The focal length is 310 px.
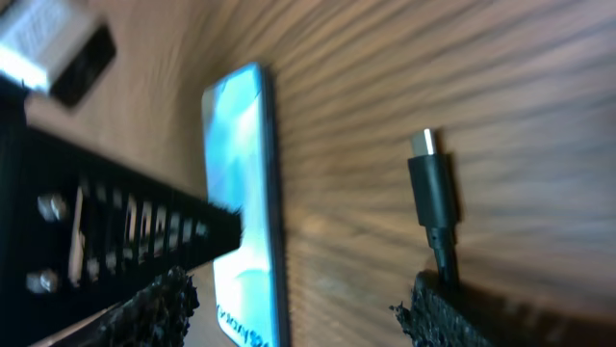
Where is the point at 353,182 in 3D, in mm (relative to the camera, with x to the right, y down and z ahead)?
(18, 4, 114)

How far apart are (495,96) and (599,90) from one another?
19 mm

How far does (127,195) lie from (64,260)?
2.6cm

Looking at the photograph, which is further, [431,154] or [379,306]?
[379,306]

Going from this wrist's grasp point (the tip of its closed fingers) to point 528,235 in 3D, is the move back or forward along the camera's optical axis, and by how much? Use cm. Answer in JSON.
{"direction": "back", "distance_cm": 2.1}

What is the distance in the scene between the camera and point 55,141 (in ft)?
0.303

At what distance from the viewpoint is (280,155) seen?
0.147 meters

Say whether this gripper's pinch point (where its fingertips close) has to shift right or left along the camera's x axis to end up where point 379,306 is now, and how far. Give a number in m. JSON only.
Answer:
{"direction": "right", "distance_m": 0.026}

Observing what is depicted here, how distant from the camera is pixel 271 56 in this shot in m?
0.147

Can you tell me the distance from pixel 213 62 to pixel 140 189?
0.113 meters

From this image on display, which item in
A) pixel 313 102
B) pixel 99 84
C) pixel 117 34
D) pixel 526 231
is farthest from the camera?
pixel 99 84

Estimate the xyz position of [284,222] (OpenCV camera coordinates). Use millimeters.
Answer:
(-10, 24, 149)

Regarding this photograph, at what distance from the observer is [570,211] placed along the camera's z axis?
0.068 metres

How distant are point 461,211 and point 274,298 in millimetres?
102

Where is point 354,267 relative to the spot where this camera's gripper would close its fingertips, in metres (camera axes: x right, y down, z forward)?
(0.019, 0.001, 0.022)

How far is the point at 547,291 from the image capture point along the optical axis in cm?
7.2

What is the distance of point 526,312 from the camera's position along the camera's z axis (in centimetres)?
7.6

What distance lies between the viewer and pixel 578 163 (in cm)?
6.6

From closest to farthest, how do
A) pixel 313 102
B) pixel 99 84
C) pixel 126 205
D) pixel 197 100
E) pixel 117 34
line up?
pixel 126 205 < pixel 313 102 < pixel 197 100 < pixel 117 34 < pixel 99 84

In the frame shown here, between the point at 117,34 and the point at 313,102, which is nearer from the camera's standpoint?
the point at 313,102

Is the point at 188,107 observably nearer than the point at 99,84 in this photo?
Yes

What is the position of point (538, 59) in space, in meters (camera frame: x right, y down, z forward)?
(0.053, -0.026, 0.070)

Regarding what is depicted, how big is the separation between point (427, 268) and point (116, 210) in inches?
4.01

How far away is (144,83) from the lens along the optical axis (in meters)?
0.314

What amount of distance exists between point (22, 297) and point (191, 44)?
0.590 feet

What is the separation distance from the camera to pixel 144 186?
4.31 inches

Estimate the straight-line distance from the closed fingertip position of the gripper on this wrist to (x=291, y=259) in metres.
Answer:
0.053
